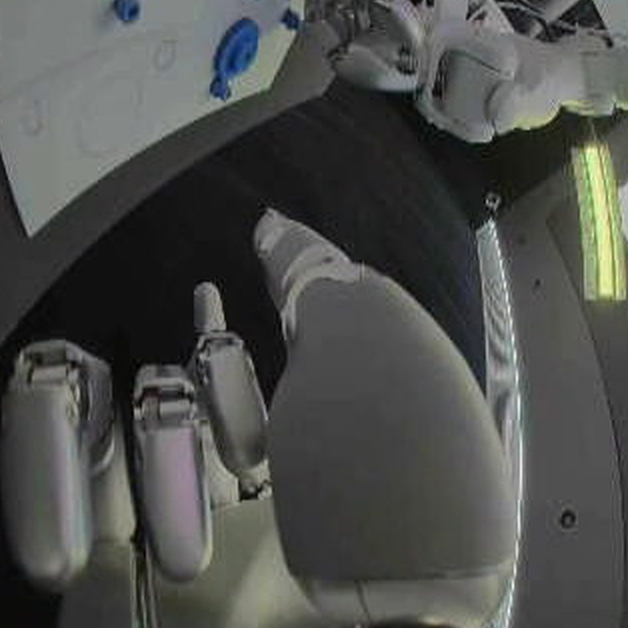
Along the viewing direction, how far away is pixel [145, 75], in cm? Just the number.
16
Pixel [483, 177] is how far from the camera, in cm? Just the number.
249
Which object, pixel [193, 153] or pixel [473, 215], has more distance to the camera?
pixel [473, 215]
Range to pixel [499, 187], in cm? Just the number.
246
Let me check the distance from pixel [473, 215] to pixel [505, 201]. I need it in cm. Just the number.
39
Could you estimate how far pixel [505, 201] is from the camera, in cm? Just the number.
250
